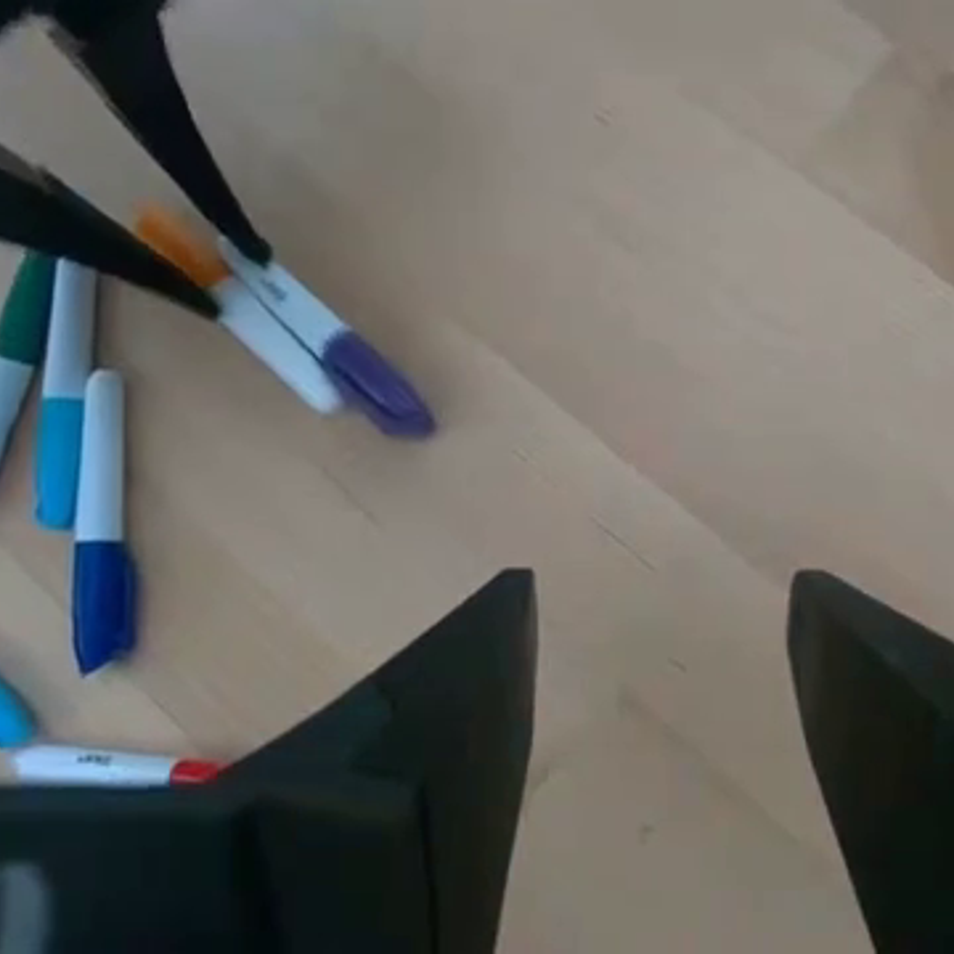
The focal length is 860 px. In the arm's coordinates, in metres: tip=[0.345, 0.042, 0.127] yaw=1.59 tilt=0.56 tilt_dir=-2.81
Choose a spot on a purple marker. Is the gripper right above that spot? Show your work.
Purple marker: pixel (343, 364)
Spot straight below the gripper: (717, 625)
Error right in the image ~ -0.103 m
Error up in the image ~ 0.074 m
Image right, in the arm's axes = (cos(yaw), sin(yaw)) = (cos(1.59), sin(1.59)) = (-0.019, 1.000)
Image up, in the arm's axes = (-sin(yaw), cos(yaw)) = (-1.000, -0.019)
Move = error right * image right + error up * image up = -0.103 * (-0.019, 1.000) + 0.074 * (-1.000, -0.019) = (-0.072, -0.104) m
Target = tip + move = (0.345, 0.042) + (-0.072, -0.104) = (0.273, -0.062) m
Distance to move = sqrt((-0.072)**2 + (-0.104)**2) = 0.126 m
Lined up (within 0.02 m)? 0.126 >= 0.02, so no
